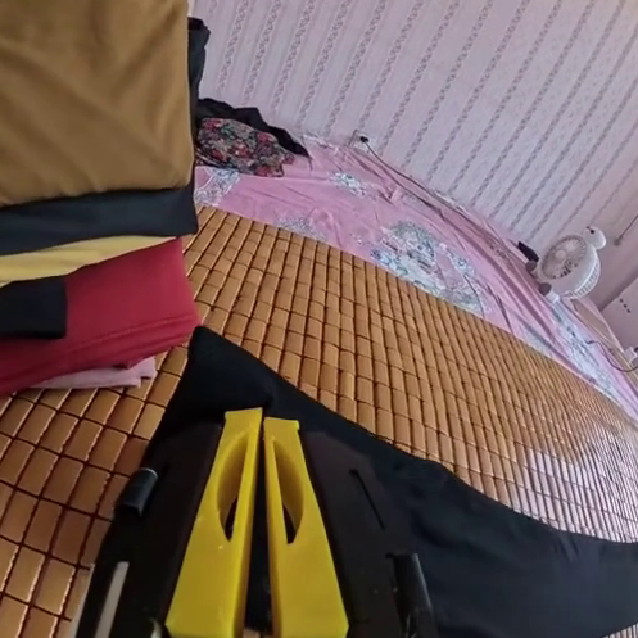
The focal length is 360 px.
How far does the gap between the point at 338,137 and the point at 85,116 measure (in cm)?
200.3

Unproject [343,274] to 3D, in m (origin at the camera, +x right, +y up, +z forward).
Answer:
(0.052, 0.095, 0.771)

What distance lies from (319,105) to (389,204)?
97.2 centimetres

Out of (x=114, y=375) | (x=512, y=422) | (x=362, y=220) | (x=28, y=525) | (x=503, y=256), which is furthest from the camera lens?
(x=503, y=256)

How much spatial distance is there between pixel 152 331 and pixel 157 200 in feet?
0.431

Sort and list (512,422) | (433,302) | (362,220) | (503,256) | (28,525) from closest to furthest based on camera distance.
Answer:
(28,525)
(512,422)
(433,302)
(362,220)
(503,256)

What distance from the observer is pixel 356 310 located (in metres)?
0.684

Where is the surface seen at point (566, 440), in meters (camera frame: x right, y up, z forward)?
(0.592, -0.244, 0.712)

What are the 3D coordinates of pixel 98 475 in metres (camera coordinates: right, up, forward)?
(-0.213, -0.143, 0.281)

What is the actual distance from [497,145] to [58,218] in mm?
2332

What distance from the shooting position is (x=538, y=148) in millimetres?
1911

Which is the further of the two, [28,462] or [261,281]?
[261,281]

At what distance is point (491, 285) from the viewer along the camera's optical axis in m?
1.173

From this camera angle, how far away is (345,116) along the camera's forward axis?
1.934 meters

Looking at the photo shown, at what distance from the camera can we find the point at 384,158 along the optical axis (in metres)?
2.074

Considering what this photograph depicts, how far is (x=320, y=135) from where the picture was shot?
1.894m

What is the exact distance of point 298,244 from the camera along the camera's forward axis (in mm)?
792

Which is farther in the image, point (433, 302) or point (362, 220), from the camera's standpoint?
point (362, 220)

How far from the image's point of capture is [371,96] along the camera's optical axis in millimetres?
1862

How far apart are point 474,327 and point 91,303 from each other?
2.704 feet

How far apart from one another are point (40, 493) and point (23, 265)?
0.211 meters

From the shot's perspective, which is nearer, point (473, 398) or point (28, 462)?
point (28, 462)

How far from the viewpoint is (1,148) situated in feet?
0.648
